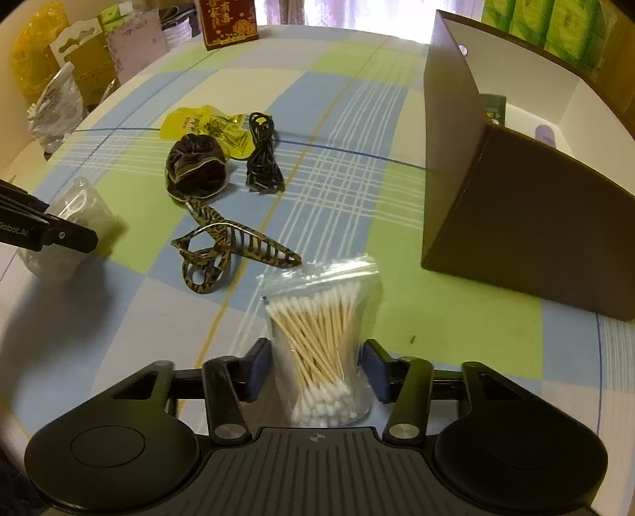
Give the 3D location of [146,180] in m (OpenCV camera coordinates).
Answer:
(-0.153, -0.086, 0.230)

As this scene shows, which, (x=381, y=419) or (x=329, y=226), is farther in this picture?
(x=329, y=226)

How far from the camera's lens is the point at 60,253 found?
16.3 centimetres

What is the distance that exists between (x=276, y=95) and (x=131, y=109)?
0.214 metres

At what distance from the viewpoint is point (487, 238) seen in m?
0.139

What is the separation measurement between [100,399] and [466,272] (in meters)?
0.191

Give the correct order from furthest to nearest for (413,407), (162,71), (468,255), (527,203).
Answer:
(162,71)
(468,255)
(527,203)
(413,407)

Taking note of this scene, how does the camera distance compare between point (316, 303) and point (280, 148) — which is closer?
point (316, 303)

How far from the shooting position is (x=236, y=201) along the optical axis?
21.2 cm

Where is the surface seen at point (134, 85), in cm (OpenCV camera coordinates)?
(-30.0, -31.6, 35.4)

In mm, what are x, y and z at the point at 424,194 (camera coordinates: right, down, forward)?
(86, -63, 215)

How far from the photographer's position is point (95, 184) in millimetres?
233

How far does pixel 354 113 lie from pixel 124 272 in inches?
10.18

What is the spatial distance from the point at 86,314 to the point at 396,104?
35.7 cm

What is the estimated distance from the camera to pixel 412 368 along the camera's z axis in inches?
3.38

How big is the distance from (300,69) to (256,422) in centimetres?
40.7

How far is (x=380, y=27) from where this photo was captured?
2.986 ft

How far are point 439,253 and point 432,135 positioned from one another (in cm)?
12.0

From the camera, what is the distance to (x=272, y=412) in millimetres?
132

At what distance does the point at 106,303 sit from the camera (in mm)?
170

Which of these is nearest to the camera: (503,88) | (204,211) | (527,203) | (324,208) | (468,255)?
(527,203)

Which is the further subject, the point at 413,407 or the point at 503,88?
the point at 503,88

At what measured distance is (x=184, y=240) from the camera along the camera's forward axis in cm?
16.6
